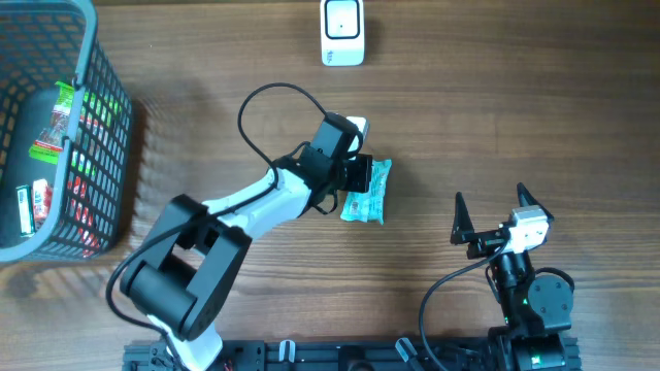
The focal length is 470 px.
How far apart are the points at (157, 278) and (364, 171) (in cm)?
41.7
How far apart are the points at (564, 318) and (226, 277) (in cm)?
41.4
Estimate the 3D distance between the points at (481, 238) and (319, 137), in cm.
27.7
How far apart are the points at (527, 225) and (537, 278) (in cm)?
16.0
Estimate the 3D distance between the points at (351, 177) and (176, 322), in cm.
40.9
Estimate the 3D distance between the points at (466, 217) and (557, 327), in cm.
19.2
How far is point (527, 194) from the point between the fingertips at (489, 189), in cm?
5.6
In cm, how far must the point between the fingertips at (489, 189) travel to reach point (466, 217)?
7.5
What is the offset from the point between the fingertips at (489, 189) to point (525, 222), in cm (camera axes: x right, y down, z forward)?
5.8, 5.2, 0.3
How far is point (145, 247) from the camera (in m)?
0.470
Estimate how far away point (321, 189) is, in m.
0.665
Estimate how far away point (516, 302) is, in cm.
62.6
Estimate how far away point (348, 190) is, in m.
0.816
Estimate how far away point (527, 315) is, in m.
0.611
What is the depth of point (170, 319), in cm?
46.1
